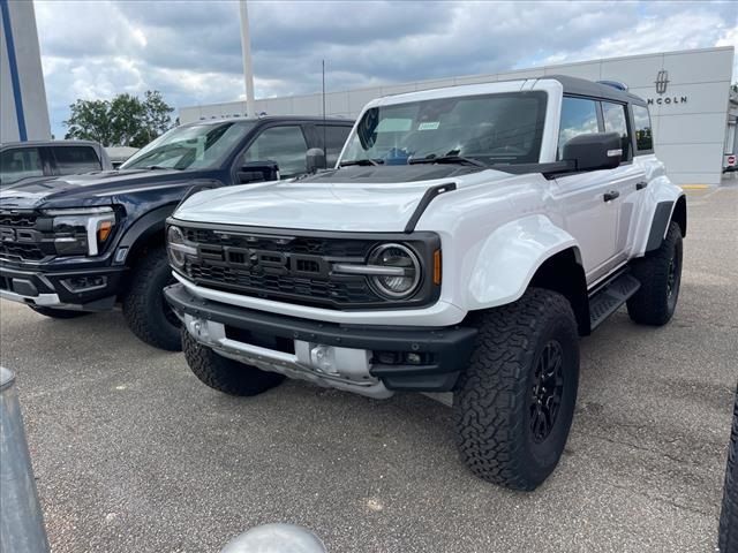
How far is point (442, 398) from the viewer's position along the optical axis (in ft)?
8.90

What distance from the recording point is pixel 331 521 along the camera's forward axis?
2.44m

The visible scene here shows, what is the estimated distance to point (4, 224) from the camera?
4.16 meters

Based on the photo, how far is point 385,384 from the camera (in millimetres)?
2336

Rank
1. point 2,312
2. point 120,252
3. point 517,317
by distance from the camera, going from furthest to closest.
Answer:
point 2,312 → point 120,252 → point 517,317

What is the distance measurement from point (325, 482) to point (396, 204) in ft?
4.57

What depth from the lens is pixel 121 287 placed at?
4.12m

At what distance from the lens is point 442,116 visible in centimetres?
359

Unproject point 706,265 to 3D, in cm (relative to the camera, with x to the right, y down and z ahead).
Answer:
(435, -14, 734)

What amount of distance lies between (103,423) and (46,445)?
0.33 m

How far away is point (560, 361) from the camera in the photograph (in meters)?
2.74

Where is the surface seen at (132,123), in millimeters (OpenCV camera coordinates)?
(-23847, -15376, 57312)

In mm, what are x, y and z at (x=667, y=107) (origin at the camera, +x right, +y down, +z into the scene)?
(10484, -5942, 20031)

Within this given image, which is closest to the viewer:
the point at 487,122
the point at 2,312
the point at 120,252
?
the point at 487,122

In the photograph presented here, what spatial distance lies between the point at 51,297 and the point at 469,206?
3059 mm

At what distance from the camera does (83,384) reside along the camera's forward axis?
402 centimetres

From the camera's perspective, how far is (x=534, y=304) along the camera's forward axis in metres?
2.50

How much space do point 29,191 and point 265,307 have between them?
273 centimetres

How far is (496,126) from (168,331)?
9.32 feet

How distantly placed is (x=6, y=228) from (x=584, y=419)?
4.10 meters

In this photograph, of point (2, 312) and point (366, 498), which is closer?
point (366, 498)

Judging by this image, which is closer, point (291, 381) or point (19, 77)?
point (291, 381)

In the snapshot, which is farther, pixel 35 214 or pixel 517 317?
pixel 35 214
